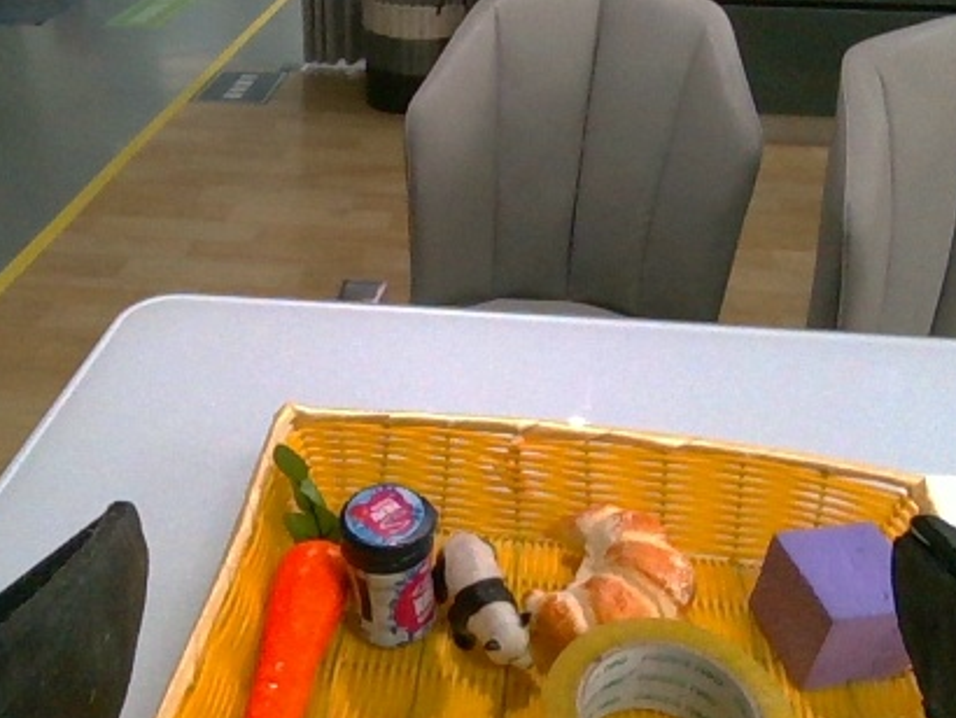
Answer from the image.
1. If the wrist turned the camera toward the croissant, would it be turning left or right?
Right
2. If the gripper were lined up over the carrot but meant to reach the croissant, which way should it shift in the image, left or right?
Right
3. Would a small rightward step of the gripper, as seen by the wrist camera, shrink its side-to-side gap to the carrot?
No
